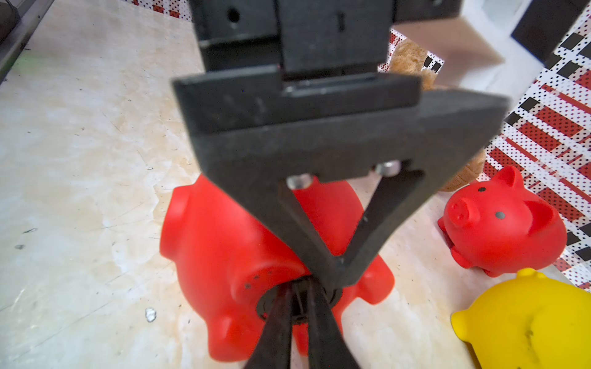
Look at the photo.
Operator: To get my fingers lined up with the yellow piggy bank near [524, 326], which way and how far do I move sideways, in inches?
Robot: Probably 6.7 in to the right.
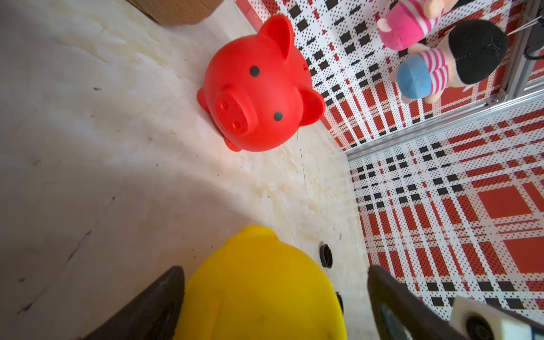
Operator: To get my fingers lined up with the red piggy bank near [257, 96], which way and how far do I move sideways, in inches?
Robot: Probably 0.5 in to the left.
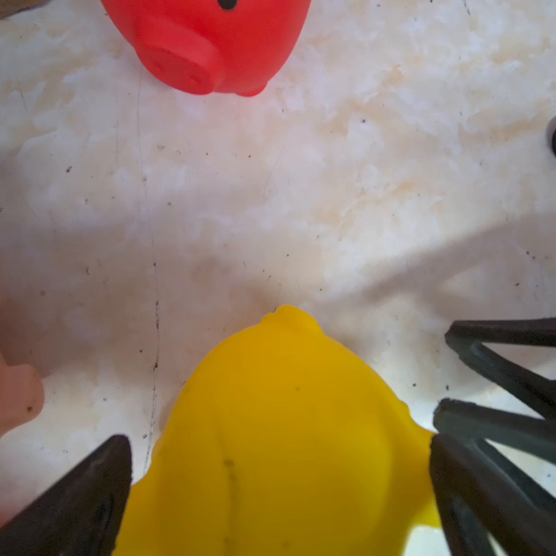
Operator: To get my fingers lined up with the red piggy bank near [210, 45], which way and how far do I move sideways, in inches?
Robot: Probably 1.1 in to the left.
